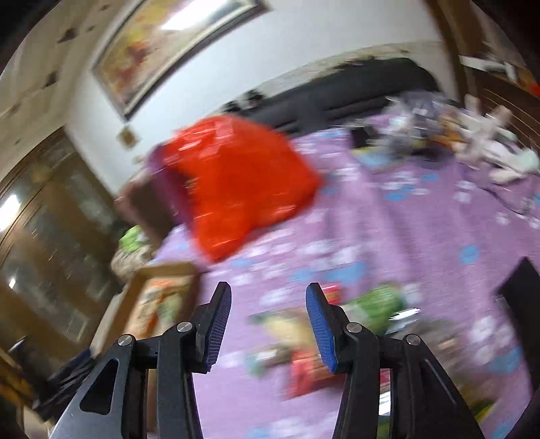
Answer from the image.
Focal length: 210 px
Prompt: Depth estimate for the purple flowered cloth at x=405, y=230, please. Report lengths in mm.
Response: The camera is 213 mm from the purple flowered cloth at x=405, y=230.

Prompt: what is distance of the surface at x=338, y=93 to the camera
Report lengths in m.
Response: Maybe 1.055 m.

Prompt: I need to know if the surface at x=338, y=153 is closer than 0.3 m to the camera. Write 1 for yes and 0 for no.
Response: 0

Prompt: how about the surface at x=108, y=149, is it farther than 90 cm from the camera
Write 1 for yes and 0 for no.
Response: 1

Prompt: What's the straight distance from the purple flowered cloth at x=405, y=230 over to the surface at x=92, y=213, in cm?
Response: ~350.9 cm

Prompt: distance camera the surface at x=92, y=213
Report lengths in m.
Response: That's 2.311 m.

